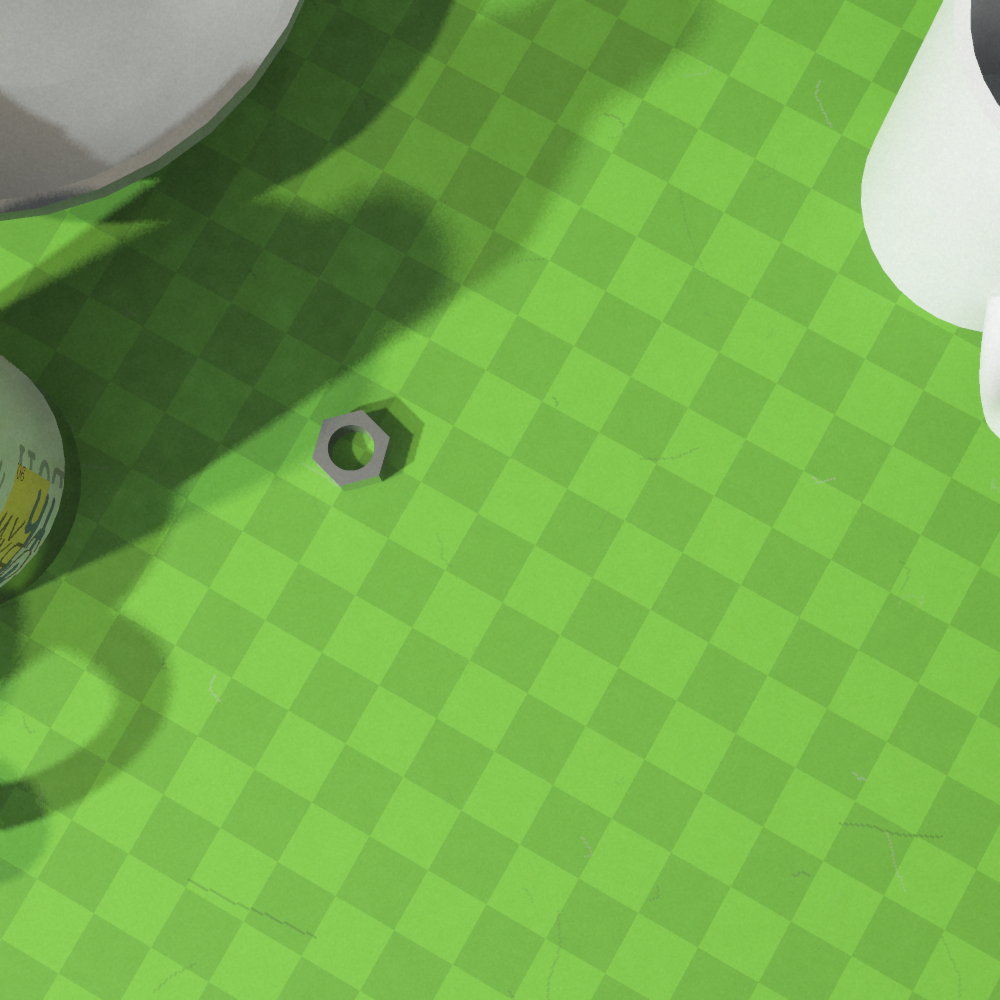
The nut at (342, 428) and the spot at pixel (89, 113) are 0.099 meters apart.
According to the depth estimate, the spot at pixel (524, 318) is 0.434 meters from the camera.
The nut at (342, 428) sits 0.424 meters from the camera.
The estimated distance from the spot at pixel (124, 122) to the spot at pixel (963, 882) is 0.262 meters.
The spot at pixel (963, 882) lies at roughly 0.411 meters from the camera.
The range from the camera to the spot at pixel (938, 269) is 0.404 meters.
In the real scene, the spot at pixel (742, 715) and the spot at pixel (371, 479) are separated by 0.101 meters, point to point.
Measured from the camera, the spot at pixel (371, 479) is 0.422 meters away.
